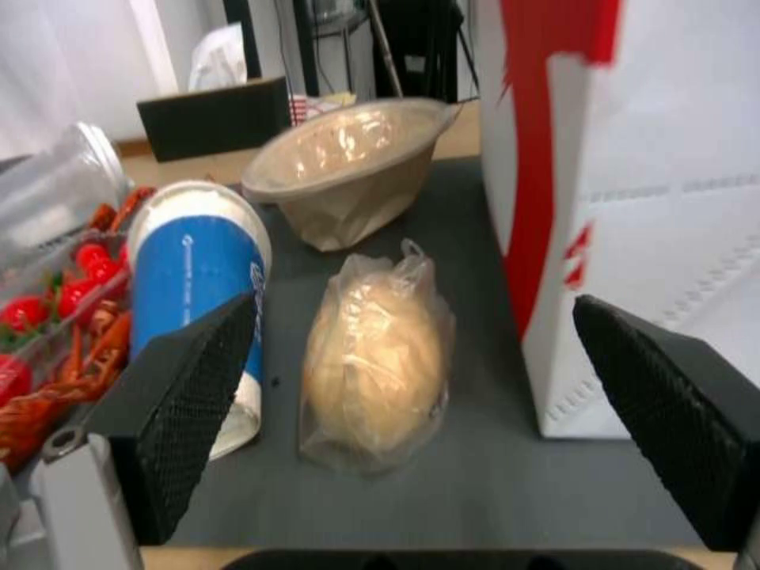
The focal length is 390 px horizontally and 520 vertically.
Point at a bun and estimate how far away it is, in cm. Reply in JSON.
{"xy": [373, 359], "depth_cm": 18.2}
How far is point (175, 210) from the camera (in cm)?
24.4
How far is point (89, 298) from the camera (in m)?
0.29
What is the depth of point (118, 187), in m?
0.49
